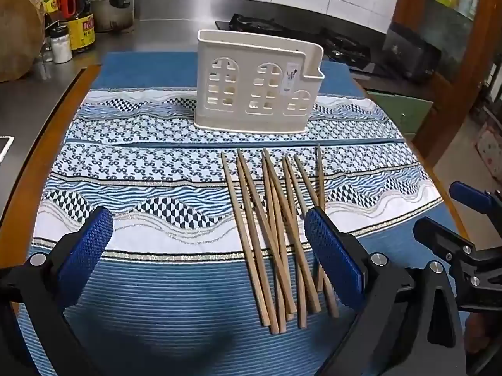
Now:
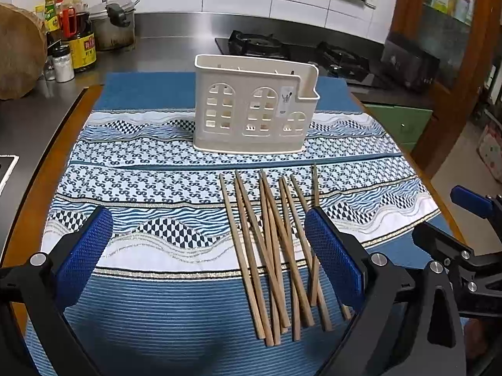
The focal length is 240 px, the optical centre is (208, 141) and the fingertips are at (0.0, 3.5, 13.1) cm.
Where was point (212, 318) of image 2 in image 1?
[214, 304]
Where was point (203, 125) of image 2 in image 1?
[205, 102]
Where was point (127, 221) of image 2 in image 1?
[124, 200]
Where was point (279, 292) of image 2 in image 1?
[284, 275]
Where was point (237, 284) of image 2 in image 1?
[240, 267]
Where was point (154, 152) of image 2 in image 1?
[153, 129]
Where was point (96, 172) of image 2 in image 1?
[92, 150]
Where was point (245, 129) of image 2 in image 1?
[248, 106]
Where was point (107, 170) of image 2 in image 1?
[104, 148]
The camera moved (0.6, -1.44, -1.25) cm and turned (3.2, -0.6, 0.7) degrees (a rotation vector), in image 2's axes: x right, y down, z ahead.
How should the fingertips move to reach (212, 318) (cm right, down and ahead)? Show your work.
Same point in image 1: (214, 304)
Lens distortion: too large to triangulate
Depth by eye ≈ 19.7 cm
Right of the camera ≈ 0.4 cm
Down from the camera ≈ 18.4 cm
Offset = (right, down, depth) − fingertips = (0.4, 18.4, 19.7) − (0.0, 3.5, 13.1) = (0.4, 14.9, 6.6) cm
Would the fingertips close on that exact spot? no
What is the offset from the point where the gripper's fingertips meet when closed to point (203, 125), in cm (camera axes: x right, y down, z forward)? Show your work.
Same point in image 1: (205, 102)
Lens distortion: small
With the camera's turn undone = (205, 102) rotated by (-3.2, 0.6, -0.7) degrees = (207, 116)
Parallax in y = 116 − 125 = -9 px, too small to triangulate
Depth by eye ≈ 36.7 cm
Right of the camera = (x − centre x) × depth ÷ focal length = (203 − 208) × 36.7 ÷ 240 = -0.8 cm
Down from the camera = (y − centre y) × depth ÷ focal length = (125 − 141) × 36.7 ÷ 240 = -2.4 cm
Offset = (right, down, depth) − fingertips = (-0.8, -2.4, 36.7) − (0.0, 3.5, 13.1) = (-0.8, -5.9, 23.6) cm
Would the fingertips close on that exact spot? no
